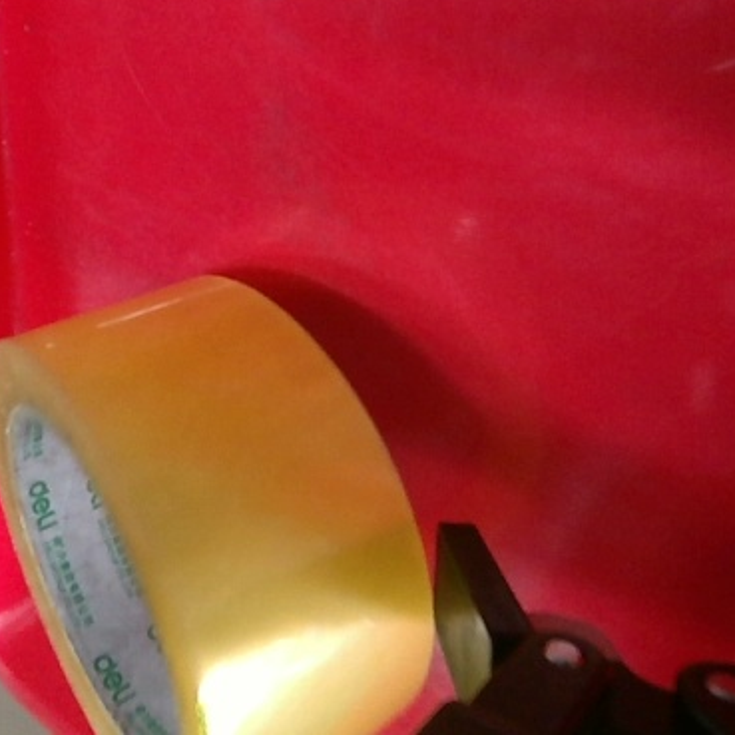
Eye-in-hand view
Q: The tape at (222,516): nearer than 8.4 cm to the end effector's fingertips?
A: Yes.
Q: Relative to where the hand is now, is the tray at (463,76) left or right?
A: Right.
